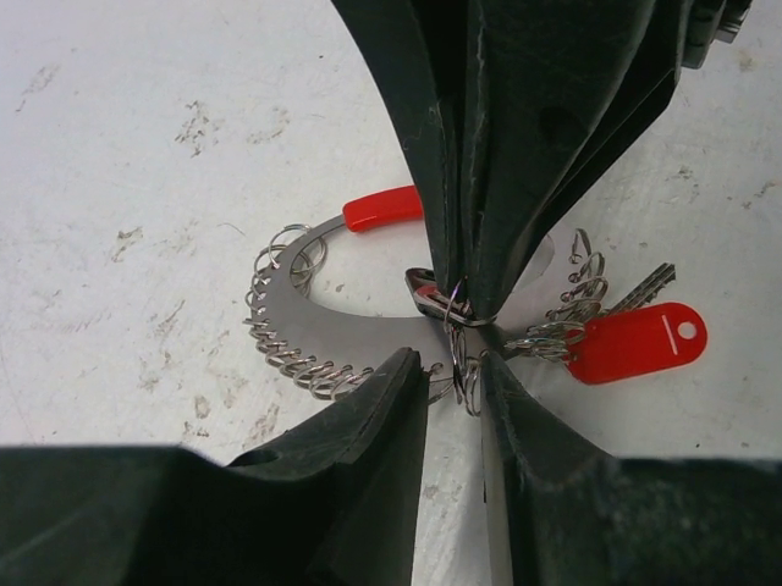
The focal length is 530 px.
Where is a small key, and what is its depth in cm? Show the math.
Pixel: (640, 296)
Edges: (619, 313), (674, 268)
Span in pixels = √((674 - 619)² + (313 - 268)²) = 71 px
Actual span ≈ 2.6 cm
Depth = focal length × actual span / span in pixels = 530 × 2.6 / 71 = 19.4 cm
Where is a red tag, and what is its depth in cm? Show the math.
Pixel: (644, 341)
Edges: (574, 356), (704, 327)
Span in pixels = √((704 - 574)² + (356 - 327)²) = 133 px
Actual span ≈ 4.5 cm
Depth = focal length × actual span / span in pixels = 530 × 4.5 / 133 = 17.9 cm
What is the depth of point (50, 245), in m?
0.28
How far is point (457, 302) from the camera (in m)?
0.15
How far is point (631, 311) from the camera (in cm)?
18.6
